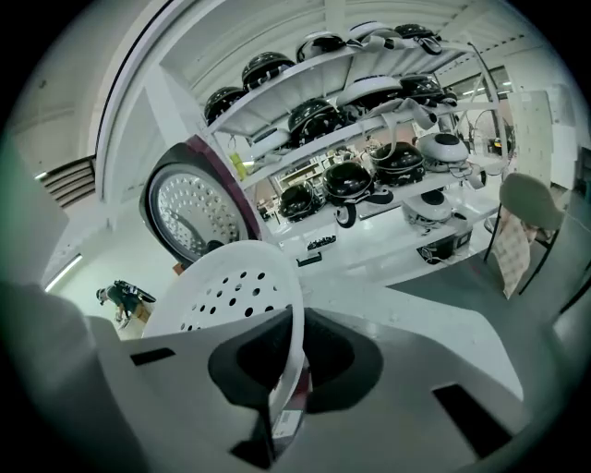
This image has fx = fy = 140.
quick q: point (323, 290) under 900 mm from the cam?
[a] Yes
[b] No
a
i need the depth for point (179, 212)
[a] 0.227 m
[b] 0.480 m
a
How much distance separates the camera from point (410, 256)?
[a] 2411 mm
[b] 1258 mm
b
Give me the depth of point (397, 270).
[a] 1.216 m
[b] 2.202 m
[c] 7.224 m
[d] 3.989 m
a
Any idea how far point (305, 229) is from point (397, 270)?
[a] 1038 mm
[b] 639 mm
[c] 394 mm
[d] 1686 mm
a
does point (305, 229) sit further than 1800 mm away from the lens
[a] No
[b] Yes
a
